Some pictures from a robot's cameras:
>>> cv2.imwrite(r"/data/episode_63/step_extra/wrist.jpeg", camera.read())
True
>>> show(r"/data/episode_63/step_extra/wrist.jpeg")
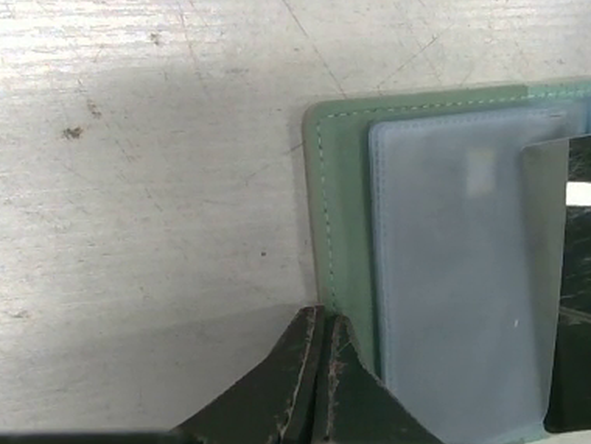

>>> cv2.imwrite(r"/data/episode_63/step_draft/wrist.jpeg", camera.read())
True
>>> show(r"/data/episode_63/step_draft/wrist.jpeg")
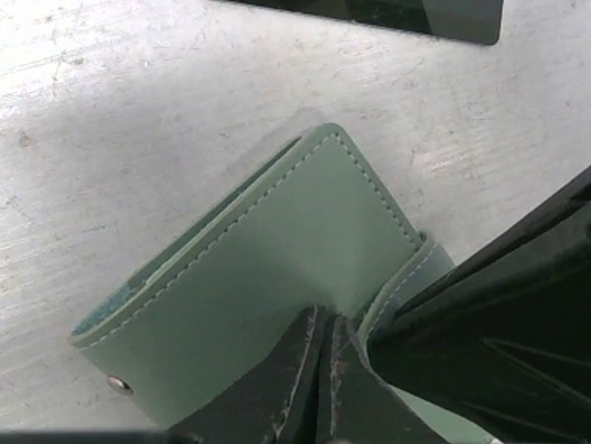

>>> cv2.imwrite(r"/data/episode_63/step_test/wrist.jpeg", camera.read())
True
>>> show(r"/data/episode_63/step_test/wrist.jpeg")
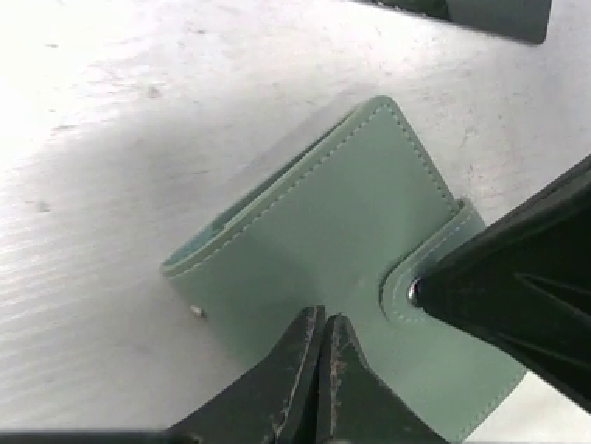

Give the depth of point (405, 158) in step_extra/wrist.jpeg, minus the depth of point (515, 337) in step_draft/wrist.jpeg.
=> 3.5 cm
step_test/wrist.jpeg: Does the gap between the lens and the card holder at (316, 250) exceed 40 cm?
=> no
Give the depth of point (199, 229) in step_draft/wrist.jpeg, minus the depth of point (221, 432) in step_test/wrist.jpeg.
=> 7.1 cm
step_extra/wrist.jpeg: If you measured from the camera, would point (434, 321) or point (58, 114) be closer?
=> point (58, 114)
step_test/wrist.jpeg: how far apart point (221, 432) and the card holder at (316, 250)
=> 9.5 cm
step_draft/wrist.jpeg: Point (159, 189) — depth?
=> 14.6 cm
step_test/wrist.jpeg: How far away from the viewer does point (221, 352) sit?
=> 17.6 cm
